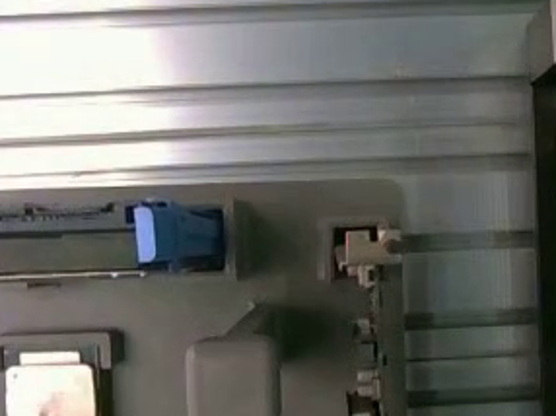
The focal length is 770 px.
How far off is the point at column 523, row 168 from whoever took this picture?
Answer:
38 centimetres
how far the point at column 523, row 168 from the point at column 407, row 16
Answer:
10 centimetres
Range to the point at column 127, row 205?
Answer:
24 centimetres
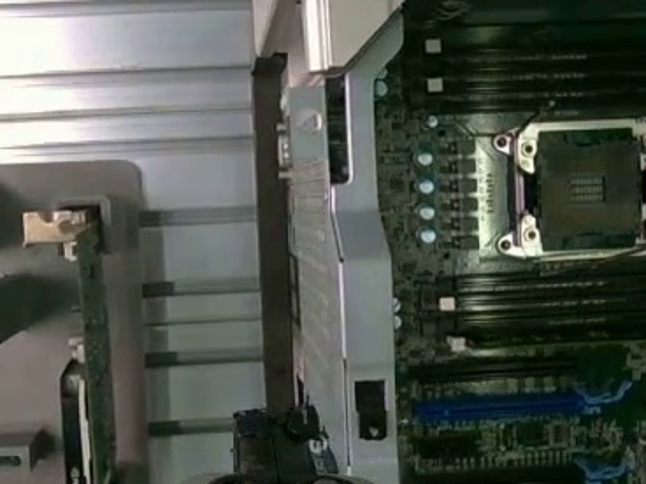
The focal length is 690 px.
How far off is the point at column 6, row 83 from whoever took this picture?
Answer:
36 centimetres
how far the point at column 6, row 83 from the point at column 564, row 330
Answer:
34 centimetres
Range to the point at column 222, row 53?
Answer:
38 centimetres
